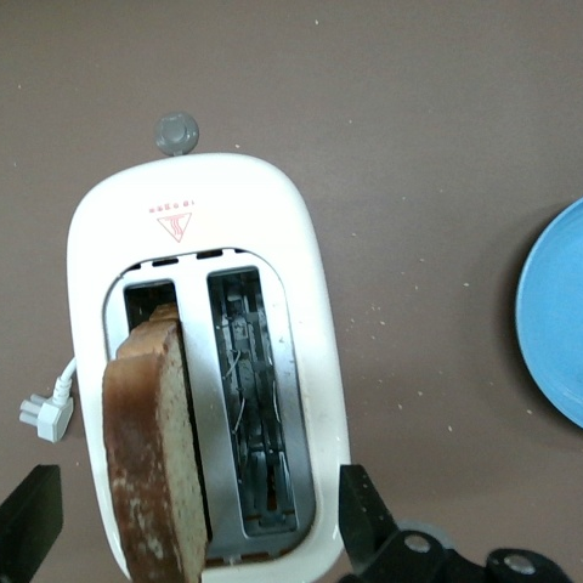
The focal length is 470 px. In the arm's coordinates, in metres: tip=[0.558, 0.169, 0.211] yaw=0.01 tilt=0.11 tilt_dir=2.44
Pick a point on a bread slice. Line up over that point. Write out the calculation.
Bread slice: pixel (147, 428)
Going straight down, the gripper lands at: (221, 421)
Error right in the picture ~ -0.017 m
Error up in the picture ~ 0.018 m
Picture right, in the arm's axes = (cos(yaw), sin(yaw)) = (cos(0.01), sin(0.01)) = (1.000, 0.010)
Picture up, in the arm's axes = (-sin(yaw), cos(yaw)) = (-0.010, 1.000)
Move = error right * picture right + error up * picture up = -0.017 * (1.000, 0.010) + 0.018 * (-0.010, 1.000) = (-0.017, 0.018) m
Goal = tip + move = (0.558, 0.169) + (-0.017, 0.018) = (0.541, 0.187) m
Distance to move = sqrt((-0.017)**2 + 0.018**2) = 0.025 m
Already lined up (within 0.02 m)? 0.025 >= 0.02, so no
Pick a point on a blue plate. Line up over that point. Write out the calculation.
Blue plate: pixel (565, 300)
Going straight down, the gripper lands at: (221, 421)
Error right in the picture ~ 0.253 m
Error up in the picture ~ 0.050 m
Picture right, in the arm's axes = (cos(yaw), sin(yaw)) = (cos(0.01), sin(0.01)) = (1.000, 0.010)
Picture up, in the arm's axes = (-sin(yaw), cos(yaw)) = (-0.010, 1.000)
Move = error right * picture right + error up * picture up = 0.253 * (1.000, 0.010) + 0.050 * (-0.010, 1.000) = (0.253, 0.053) m
Goal = tip + move = (0.558, 0.169) + (0.253, 0.053) = (0.811, 0.222) m
Distance to move = sqrt(0.253**2 + 0.053**2) = 0.258 m
Already lined up (within 0.02 m)? 0.258 >= 0.02, so no
